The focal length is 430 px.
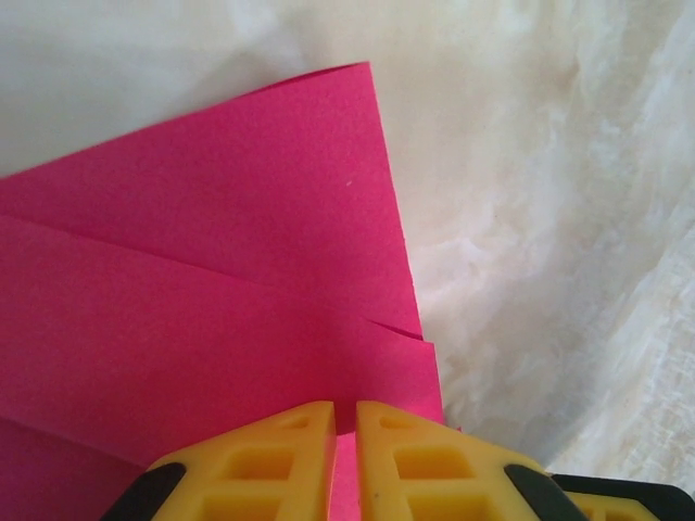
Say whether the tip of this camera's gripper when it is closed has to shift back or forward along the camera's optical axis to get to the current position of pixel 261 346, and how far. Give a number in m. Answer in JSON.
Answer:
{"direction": "back", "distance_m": 0.017}

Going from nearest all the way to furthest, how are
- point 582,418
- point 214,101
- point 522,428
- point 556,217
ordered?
point 214,101 → point 556,217 → point 522,428 → point 582,418

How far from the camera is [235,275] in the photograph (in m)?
0.071

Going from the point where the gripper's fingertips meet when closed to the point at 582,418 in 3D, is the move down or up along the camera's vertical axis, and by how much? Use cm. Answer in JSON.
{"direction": "down", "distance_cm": 3.3}

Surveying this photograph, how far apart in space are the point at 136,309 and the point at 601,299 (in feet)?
0.538

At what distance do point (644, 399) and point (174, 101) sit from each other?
0.274 meters

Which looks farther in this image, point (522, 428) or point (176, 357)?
point (522, 428)

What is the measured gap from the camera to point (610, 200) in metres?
0.146

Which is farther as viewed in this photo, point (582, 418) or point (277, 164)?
point (582, 418)

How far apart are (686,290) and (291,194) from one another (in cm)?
24.7

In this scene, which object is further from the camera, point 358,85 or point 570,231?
point 570,231

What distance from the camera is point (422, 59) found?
8.3 centimetres

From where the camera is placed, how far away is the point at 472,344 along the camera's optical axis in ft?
0.389

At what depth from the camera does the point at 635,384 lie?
21.5 centimetres

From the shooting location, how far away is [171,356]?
0.223 feet

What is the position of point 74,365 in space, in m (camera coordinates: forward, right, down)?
(0.060, -0.038, 0.014)

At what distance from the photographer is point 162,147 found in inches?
2.32

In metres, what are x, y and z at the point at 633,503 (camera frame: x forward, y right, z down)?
(0.112, 0.078, 0.063)

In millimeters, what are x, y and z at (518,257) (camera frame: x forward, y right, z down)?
(121, 50, -2)

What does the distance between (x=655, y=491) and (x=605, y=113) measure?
10.7cm

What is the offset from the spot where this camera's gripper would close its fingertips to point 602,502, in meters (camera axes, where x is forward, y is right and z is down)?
(0.020, 0.070, 0.030)

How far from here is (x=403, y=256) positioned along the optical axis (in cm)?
9.0

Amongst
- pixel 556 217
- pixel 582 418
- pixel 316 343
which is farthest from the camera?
pixel 582 418

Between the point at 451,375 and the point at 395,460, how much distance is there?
0.179ft

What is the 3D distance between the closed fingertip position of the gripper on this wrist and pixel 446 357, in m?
0.035

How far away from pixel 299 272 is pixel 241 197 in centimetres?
1.8

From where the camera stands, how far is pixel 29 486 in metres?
0.061
